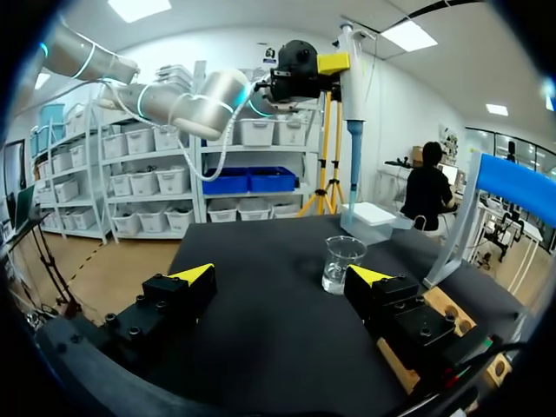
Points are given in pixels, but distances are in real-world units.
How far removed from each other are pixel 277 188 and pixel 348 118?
1488 mm

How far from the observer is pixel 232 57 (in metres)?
1.624

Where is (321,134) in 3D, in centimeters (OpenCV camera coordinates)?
(36.2, -63.6, 158.9)

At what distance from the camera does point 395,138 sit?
2.445 m

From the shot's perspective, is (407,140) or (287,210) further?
(407,140)

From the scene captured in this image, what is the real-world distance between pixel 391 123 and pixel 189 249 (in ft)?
10.189

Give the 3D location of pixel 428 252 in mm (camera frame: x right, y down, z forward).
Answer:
(382, 129, 350)

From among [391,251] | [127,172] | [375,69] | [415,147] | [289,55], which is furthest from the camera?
[415,147]

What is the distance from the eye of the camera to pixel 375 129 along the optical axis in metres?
2.323

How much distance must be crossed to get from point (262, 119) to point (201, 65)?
81.5 centimetres

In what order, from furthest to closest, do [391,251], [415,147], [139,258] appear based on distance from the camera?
[415,147] > [139,258] > [391,251]

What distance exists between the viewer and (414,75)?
209.3 centimetres

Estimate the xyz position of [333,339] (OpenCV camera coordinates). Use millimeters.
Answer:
(67, 178, 184)

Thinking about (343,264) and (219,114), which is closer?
(343,264)

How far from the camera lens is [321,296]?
0.264 meters

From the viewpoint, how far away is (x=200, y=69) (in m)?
1.197

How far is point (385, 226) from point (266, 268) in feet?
1.007

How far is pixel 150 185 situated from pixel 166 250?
666 mm

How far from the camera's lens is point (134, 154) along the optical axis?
1331 millimetres

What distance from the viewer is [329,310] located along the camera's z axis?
0.234m

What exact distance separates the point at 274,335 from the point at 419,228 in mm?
1490

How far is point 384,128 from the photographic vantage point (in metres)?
2.350

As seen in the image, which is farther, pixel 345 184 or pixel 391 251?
pixel 345 184
